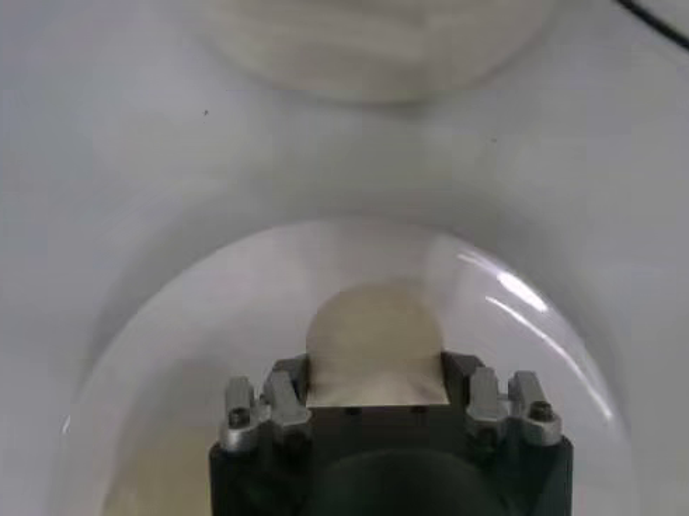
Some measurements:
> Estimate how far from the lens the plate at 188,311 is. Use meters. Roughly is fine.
approx. 0.27 meters
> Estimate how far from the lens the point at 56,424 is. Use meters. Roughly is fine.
approx. 0.28 meters
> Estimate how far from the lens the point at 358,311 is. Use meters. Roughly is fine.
approx. 0.23 meters
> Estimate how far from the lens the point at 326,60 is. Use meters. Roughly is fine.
approx. 0.31 meters
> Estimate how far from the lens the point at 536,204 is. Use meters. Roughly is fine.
approx. 0.30 meters
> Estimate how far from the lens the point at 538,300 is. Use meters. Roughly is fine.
approx. 0.28 meters
